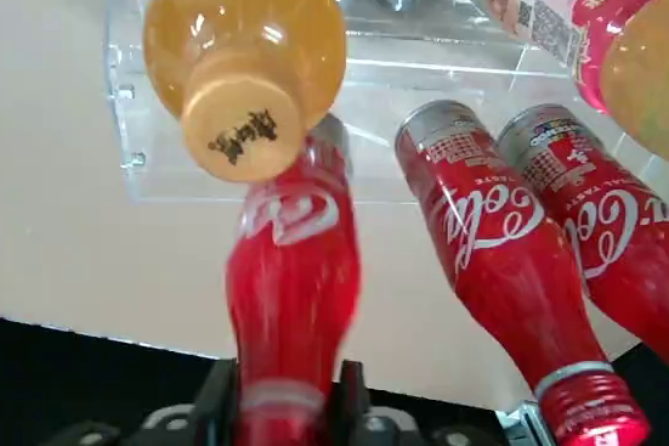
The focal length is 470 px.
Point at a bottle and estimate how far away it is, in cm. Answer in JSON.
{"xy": [245, 43], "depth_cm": 11.4}
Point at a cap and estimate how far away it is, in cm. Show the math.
Position in the image: (243, 116)
Endpoints: (243, 51), (243, 181)
Span in pixels = 181 − 51 = 130 px
Physical span ≈ 3.1 cm
Depth = focal length × physical span ÷ span in pixels = 470 × 3.1 ÷ 130 = 11.2 cm
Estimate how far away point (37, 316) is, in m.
0.577
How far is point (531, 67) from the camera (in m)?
0.265
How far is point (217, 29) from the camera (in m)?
0.126
